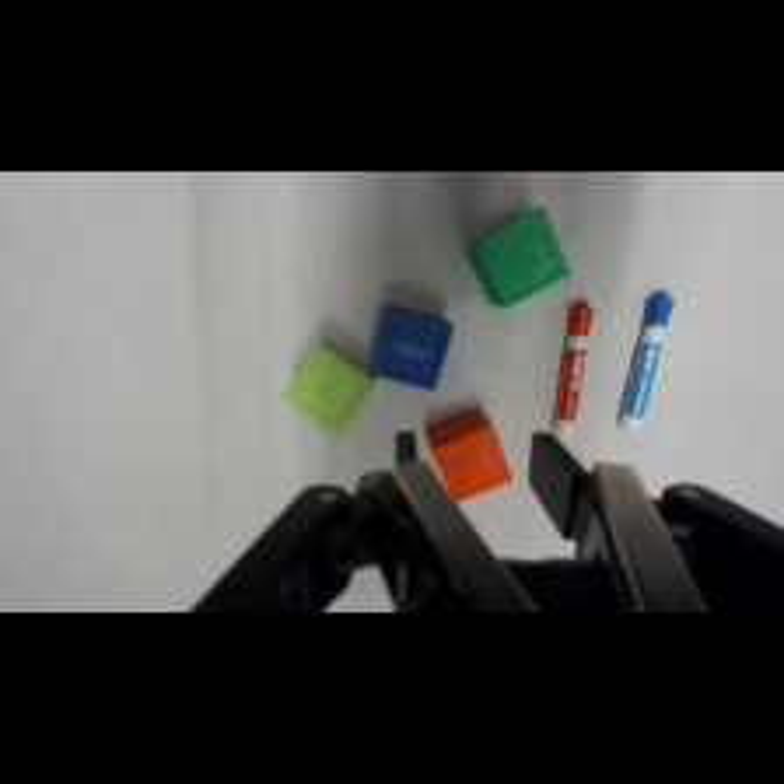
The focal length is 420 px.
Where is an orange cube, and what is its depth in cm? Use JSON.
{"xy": [467, 449], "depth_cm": 36.6}
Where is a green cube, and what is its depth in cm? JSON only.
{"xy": [526, 257], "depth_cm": 32.5}
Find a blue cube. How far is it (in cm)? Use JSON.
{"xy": [411, 348], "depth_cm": 34.1}
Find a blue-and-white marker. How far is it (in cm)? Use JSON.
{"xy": [659, 306], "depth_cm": 37.5}
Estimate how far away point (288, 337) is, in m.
0.387
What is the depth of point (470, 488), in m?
0.374
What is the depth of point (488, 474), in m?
0.371
